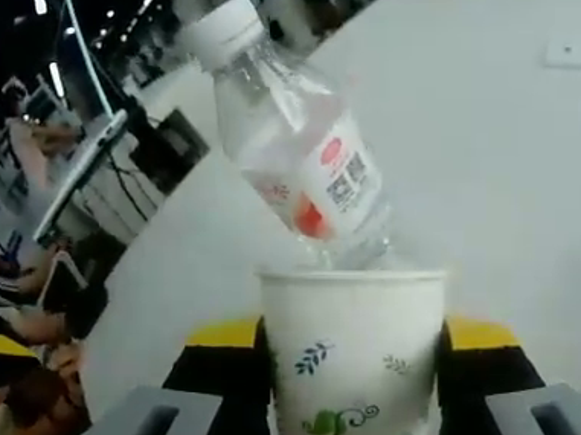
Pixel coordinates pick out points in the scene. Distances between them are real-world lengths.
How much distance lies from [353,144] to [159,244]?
0.345 m

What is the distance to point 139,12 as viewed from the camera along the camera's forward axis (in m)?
3.699

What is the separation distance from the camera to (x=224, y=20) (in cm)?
10.4

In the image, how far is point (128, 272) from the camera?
0.415 m

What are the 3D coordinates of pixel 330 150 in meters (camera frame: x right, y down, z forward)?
(0.016, -0.028, 0.133)

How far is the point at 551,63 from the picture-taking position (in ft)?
0.725

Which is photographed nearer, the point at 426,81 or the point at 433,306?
the point at 433,306

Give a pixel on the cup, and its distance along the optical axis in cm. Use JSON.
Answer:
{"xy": [351, 391], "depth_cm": 8.2}

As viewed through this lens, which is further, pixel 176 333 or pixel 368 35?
pixel 368 35

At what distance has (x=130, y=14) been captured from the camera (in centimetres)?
364.8

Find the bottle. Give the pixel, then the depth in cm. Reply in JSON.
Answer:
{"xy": [298, 162], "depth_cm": 13.2}

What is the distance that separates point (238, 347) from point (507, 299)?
0.467 feet

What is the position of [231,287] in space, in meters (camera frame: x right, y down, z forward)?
(-0.054, 0.062, 0.280)

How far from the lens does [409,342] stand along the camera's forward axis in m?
0.083

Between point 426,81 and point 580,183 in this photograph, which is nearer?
point 580,183

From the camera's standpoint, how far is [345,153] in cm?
13.9

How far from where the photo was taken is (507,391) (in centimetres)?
5.7

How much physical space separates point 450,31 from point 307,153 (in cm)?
40.7

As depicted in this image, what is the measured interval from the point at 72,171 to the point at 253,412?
0.520 meters
